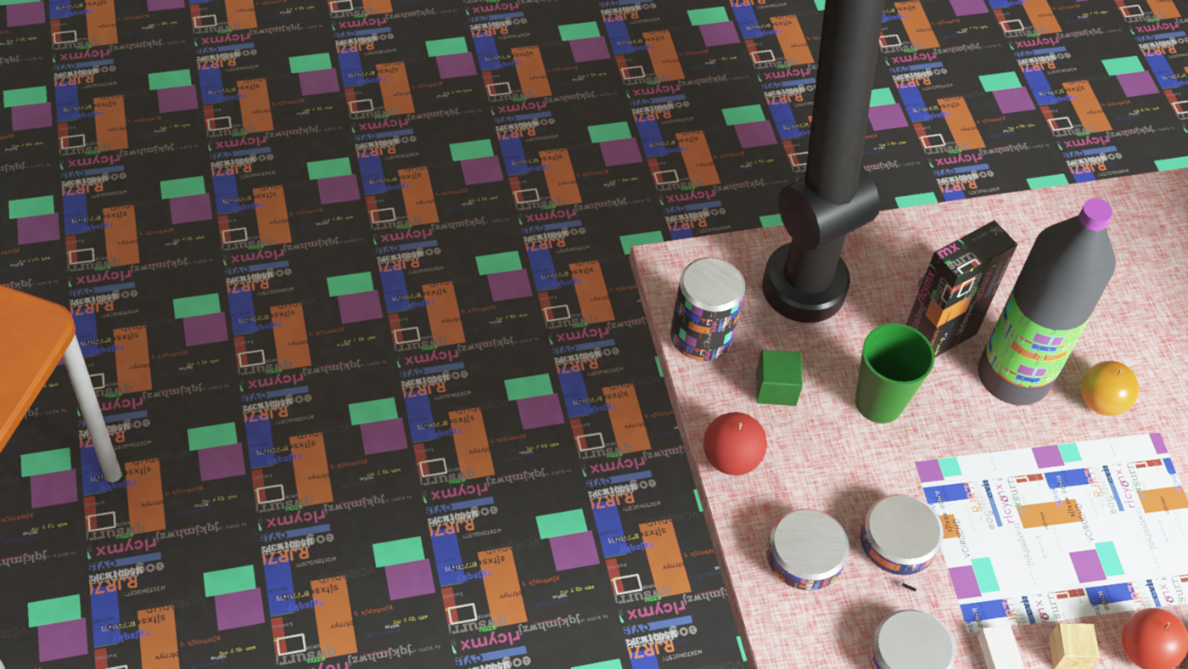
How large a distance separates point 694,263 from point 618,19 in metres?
1.744

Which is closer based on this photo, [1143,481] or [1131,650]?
[1131,650]

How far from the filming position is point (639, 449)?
2970 millimetres

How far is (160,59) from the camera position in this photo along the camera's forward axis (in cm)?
340.3

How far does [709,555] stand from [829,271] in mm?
1012

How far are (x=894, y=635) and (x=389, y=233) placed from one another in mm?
1685

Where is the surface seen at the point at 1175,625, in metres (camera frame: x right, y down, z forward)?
(0.602, 0.301, 1.750)

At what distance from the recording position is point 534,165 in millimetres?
3314

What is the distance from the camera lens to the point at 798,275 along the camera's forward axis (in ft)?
6.457

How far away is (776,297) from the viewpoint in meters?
1.989

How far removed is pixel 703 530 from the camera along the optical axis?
2890 millimetres

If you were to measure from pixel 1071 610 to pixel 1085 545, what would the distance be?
84 mm

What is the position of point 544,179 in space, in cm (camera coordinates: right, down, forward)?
(-9.7, -30.2, 329.6)

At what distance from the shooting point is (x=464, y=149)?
3324 mm

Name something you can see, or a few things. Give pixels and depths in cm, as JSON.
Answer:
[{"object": "can", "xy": [807, 549], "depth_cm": 179.8}]

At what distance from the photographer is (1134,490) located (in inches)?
75.09

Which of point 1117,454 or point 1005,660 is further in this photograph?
point 1117,454
